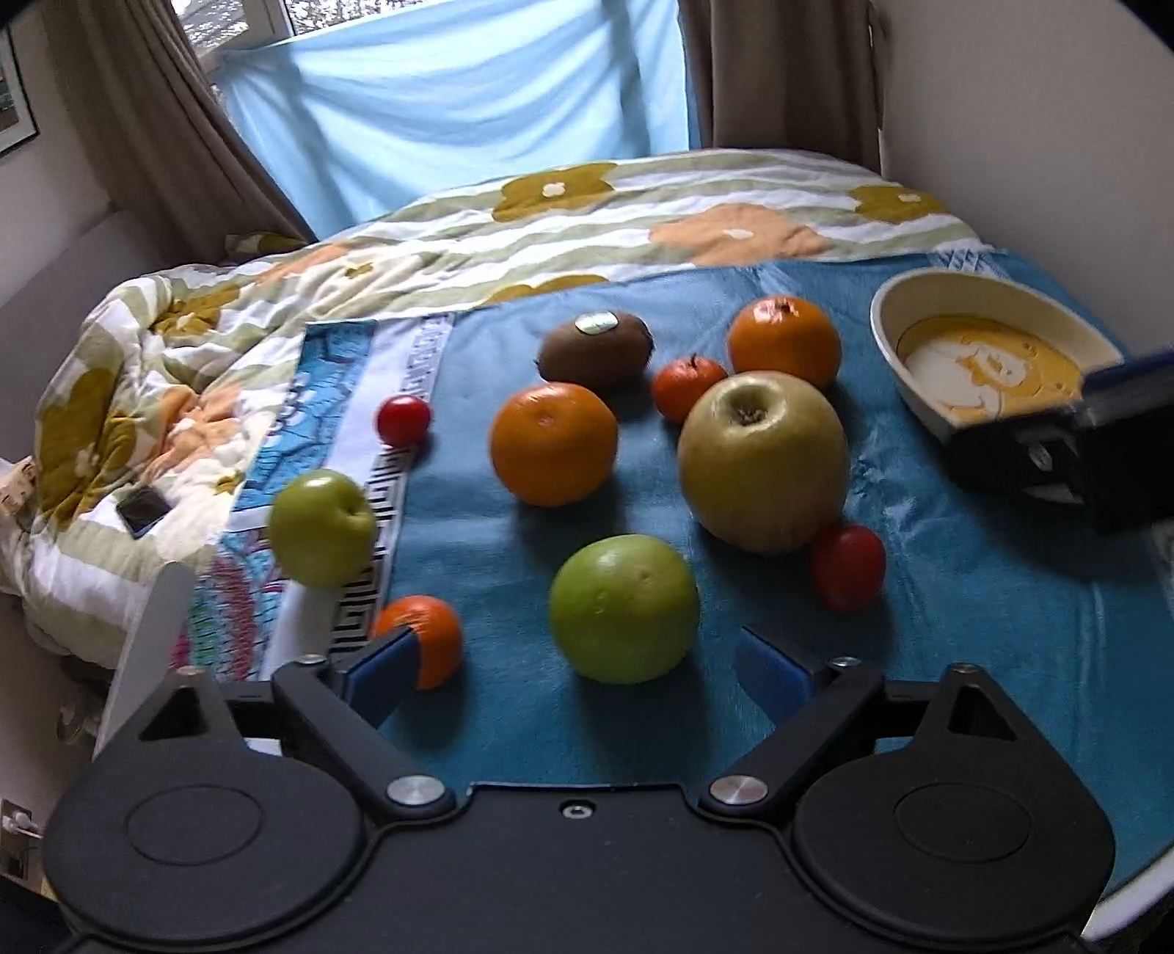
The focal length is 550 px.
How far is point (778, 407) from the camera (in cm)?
19.4
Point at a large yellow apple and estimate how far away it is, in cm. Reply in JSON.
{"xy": [764, 459], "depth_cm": 19.1}
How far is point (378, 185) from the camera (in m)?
1.369
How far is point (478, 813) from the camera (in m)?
0.059
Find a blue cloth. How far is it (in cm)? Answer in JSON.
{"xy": [990, 624], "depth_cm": 17.4}
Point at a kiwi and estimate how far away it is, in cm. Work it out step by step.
Pixel: (596, 349)
Endpoints: (547, 336), (648, 363)
Size in the image = sqrt((648 - 547)**2 + (363 - 336)**2) = 105 px
Real size ~ 5.9 cm
Depth = focal length * real size / size in the image = 550 * 5.9 / 105 = 30.9 cm
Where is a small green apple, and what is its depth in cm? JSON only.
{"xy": [321, 527], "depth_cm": 22.5}
